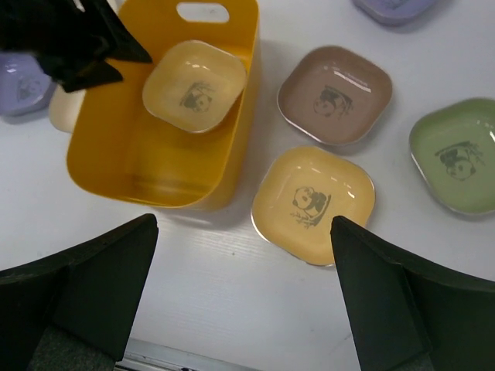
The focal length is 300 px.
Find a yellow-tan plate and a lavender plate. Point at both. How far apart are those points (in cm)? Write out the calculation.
Yellow-tan plate: at (312, 185), depth ≈ 43.0 cm
Lavender plate: at (26, 89), depth ≈ 55.9 cm
Gap in the image plane ≈ 53.7 cm
Depth gap = 55.9 − 43.0 = 12.9 cm
Distance = √(gap in the image plane² + depth gap²) = √(53.7² + 12.9²) = 55.2 cm
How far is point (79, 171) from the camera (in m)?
0.38
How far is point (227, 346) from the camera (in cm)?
39.5
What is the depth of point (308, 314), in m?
0.39
